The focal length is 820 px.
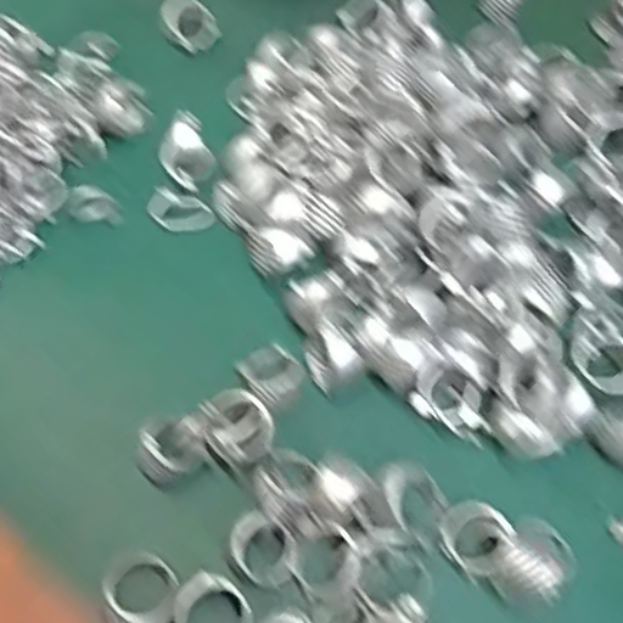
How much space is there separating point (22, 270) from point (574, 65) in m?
0.279

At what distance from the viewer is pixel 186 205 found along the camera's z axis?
0.354 metres

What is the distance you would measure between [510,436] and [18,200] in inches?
8.63

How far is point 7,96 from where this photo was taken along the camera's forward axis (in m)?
0.340

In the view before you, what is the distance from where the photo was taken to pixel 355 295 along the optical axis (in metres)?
0.343

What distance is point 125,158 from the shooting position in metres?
0.362

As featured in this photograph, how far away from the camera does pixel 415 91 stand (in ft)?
1.196

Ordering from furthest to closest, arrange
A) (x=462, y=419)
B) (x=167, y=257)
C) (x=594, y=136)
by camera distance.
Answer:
(x=594, y=136)
(x=167, y=257)
(x=462, y=419)

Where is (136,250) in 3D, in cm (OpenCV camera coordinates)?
(-7.6, -2.7, 35.0)

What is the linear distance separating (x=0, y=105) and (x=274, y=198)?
0.124 m

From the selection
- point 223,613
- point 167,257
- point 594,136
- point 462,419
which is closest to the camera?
point 223,613

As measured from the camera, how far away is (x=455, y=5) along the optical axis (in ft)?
1.557

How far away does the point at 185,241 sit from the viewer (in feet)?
1.160

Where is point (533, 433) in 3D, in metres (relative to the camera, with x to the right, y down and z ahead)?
(0.080, 0.043, 0.308)

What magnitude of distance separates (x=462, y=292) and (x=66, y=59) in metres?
0.219

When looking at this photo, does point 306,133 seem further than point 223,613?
Yes

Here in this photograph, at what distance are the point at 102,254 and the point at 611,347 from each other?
0.211 m

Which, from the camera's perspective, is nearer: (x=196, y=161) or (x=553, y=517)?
(x=553, y=517)

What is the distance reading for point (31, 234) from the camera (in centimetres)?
33.7

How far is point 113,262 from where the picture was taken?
0.347 metres

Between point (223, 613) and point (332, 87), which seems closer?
point (223, 613)

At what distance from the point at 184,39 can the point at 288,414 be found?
20.1cm

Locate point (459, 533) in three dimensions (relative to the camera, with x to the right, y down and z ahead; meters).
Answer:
(0.051, 0.077, 0.298)
